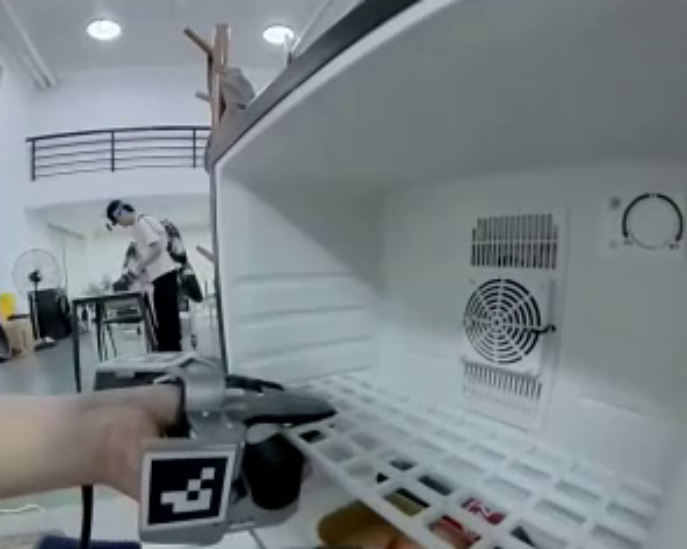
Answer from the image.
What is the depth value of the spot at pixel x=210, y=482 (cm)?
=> ~16.2 centimeters
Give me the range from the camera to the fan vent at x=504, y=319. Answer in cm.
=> ~31.4 centimeters
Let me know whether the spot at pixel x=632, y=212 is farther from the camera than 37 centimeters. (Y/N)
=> N
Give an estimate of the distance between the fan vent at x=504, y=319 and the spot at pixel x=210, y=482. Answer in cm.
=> ~28.2 centimeters
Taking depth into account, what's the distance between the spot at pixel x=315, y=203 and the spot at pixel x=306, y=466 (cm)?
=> ~27.5 centimeters
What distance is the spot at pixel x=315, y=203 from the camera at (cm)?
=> ~39.9 centimeters
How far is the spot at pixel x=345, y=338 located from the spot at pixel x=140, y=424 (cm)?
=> ~27.7 centimeters
